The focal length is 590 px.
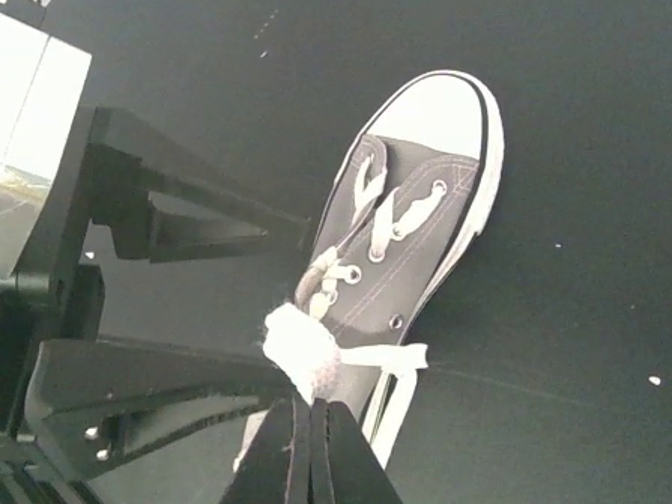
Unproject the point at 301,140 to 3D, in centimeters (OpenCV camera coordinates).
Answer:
(-2.4, -7.7, 40.5)

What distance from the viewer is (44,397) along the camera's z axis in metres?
0.14

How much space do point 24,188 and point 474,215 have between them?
0.24 metres

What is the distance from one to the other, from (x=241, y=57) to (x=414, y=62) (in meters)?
0.14

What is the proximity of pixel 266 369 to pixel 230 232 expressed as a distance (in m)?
0.06

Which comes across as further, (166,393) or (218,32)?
(218,32)

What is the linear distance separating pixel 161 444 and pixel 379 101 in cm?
27.8

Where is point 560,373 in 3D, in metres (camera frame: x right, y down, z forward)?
(0.112, 0.061, 0.307)

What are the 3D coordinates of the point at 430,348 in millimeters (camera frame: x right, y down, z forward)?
(51, 53, 330)

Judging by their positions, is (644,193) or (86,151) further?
(644,193)

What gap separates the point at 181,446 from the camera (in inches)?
13.98

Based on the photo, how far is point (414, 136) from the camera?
0.33 m

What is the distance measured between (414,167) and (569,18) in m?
0.16

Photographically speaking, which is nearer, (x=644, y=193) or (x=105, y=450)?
(x=105, y=450)

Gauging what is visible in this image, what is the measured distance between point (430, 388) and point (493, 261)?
0.08 m

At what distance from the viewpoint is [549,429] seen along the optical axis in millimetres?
300

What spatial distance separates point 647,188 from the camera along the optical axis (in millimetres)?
324

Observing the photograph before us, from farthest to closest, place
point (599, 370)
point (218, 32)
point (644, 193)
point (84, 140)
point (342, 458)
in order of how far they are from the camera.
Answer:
point (218, 32) → point (644, 193) → point (599, 370) → point (84, 140) → point (342, 458)

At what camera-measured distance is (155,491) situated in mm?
350

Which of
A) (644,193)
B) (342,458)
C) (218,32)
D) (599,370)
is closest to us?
(342,458)

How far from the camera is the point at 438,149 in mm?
318

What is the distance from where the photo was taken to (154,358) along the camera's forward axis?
0.15 metres

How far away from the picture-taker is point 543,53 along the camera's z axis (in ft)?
1.21
